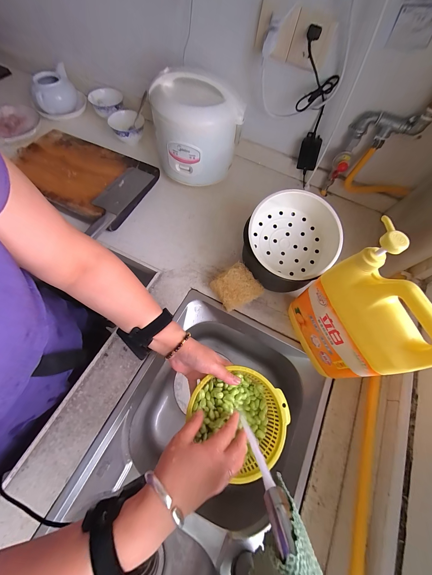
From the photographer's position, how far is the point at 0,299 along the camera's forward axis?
0.197m

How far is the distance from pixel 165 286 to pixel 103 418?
0.293 metres

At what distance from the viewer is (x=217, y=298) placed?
1.756 ft

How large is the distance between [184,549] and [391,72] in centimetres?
119.9

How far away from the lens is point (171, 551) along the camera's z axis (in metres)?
0.525

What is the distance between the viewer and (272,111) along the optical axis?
1.932ft

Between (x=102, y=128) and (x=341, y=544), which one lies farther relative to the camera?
(x=102, y=128)

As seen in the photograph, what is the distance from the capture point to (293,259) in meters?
0.516

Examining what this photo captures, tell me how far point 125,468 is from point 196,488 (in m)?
0.236

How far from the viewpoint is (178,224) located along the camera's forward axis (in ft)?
2.113

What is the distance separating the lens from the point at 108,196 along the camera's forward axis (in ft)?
1.911

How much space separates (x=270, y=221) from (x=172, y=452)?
477 mm

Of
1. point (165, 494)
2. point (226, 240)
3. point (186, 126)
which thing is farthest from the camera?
point (226, 240)

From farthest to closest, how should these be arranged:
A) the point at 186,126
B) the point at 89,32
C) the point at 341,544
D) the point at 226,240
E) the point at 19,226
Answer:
the point at 89,32
the point at 226,240
the point at 186,126
the point at 341,544
the point at 19,226

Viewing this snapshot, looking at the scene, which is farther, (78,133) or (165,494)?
(78,133)

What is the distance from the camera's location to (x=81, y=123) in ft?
2.418

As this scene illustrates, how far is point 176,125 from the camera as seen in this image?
1.650ft

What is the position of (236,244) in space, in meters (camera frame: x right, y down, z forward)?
(0.056, -0.119, 0.602)

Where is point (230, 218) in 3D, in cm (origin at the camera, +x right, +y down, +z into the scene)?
(4.5, -21.0, 66.5)

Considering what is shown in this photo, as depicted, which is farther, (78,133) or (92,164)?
(78,133)

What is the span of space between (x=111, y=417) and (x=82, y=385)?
3.41 inches

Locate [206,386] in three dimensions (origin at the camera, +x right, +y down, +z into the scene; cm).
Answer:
(-1.7, 17.1, 38.1)

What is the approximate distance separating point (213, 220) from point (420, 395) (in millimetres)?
605
